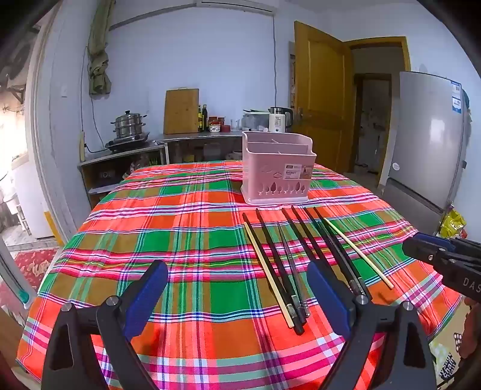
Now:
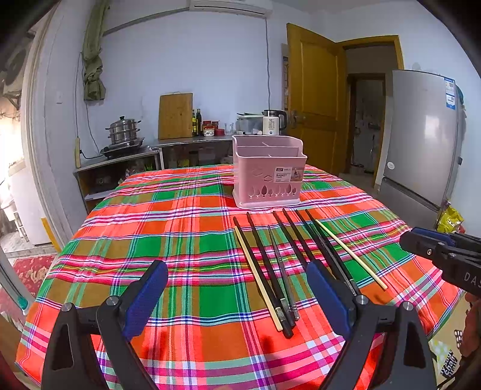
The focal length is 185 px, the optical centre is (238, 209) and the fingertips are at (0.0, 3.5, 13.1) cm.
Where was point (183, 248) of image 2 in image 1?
[192, 243]
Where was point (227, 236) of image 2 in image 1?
[237, 232]
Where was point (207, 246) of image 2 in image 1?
[217, 242]
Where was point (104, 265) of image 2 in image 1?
[110, 259]
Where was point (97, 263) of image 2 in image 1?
[103, 258]
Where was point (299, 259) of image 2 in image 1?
[309, 256]
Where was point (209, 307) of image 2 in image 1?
[220, 303]
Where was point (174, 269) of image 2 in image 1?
[184, 264]
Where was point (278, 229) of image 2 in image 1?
[287, 226]
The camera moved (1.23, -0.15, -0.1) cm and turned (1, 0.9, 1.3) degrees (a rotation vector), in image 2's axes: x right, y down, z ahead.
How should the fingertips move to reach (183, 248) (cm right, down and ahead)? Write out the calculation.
In image 1: (192, 243)
Lens distortion: small
Without the rotation = (192, 243) rotated by (-1, -0.9, -1.3) degrees = (190, 248)
Shift in x = 190 - 183 = 7 px, too small to triangulate
Depth by eye ~ 27.4 cm
Right of the camera ~ -8.5 cm
Down from the camera ~ 6.0 cm
From the fingertips = (right, down, depth) - fingertips = (-8.5, 6.0, 27.4) - (0.0, 3.5, 13.1) = (-8.5, 2.5, 14.3) cm
Between the fingers? no
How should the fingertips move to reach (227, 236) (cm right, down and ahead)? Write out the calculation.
In image 1: (237, 232)
Lens distortion: small
Without the rotation = (237, 232) rotated by (-1, -0.9, -1.3) degrees = (235, 235)
Shift in x = 235 - 227 = 8 px, too small to triangulate
Depth by eye ~ 30.3 cm
Right of the camera = (x - centre x) * depth / focal length = (227 - 238) * 30.3 / 185 = -1.8 cm
Down from the camera = (y - centre y) * depth / focal length = (236 - 209) * 30.3 / 185 = 4.4 cm
From the fingertips = (right, down, depth) - fingertips = (-1.8, 4.4, 30.3) - (0.0, 3.5, 13.1) = (-1.8, 0.9, 17.2) cm
Between the fingers? no
